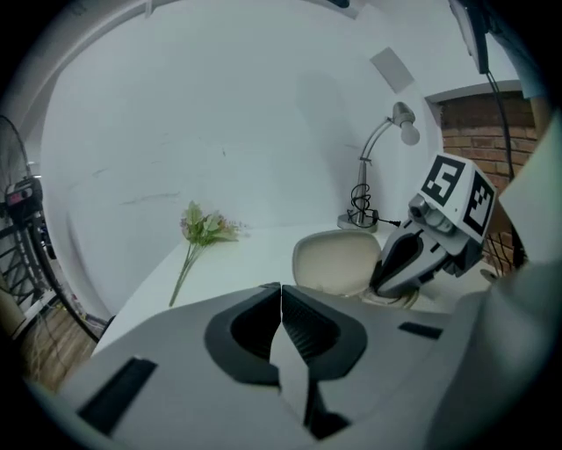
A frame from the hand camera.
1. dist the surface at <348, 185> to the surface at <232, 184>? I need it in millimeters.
~424mm.
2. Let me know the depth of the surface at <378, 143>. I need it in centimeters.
~45.8cm.
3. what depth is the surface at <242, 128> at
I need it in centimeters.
~35.1cm.
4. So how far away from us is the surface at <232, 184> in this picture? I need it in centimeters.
~39.0cm.
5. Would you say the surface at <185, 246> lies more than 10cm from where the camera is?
Yes.
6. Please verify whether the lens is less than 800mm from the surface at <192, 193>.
Yes.
